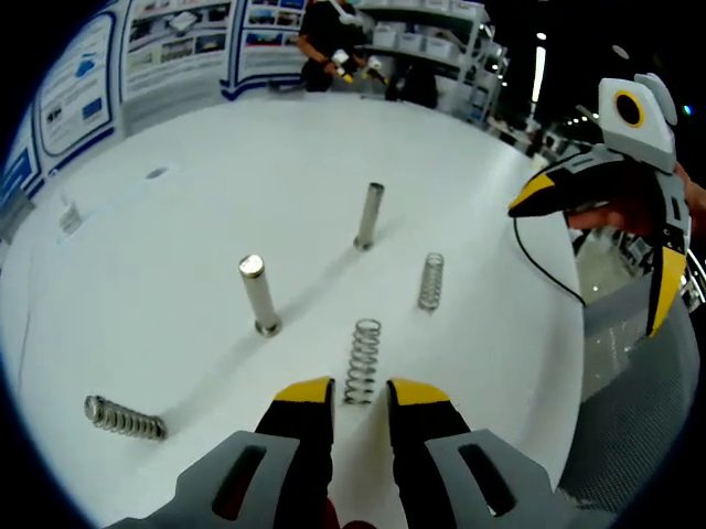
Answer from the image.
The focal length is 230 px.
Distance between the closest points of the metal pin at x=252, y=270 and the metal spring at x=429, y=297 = 9.6 cm
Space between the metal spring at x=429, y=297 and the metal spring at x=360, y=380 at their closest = 3.5 cm
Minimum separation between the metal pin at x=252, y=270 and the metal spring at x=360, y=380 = 4.6 cm
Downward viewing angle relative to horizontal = 47°
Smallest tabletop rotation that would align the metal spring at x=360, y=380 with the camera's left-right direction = 81°
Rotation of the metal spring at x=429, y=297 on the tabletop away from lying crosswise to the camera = 71°
